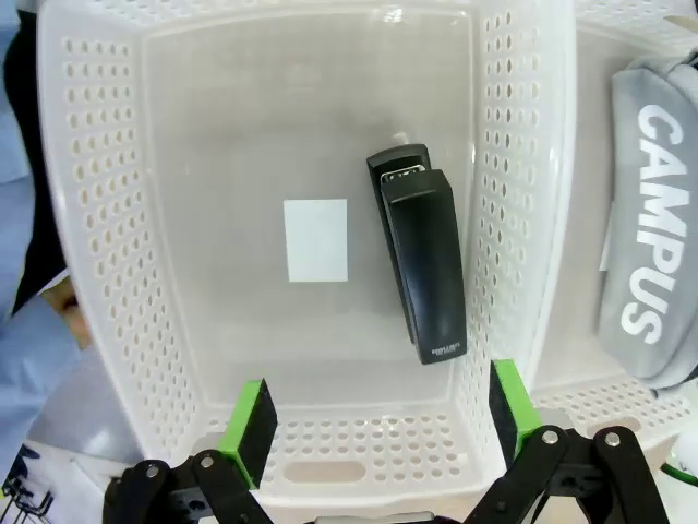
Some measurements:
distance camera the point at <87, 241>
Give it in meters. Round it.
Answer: 0.16
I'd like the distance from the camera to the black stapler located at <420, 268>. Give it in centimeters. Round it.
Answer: 18
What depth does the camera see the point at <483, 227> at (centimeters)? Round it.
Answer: 21
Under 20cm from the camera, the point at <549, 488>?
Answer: yep
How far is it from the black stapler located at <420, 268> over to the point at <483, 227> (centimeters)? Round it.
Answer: 5
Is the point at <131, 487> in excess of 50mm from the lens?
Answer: yep
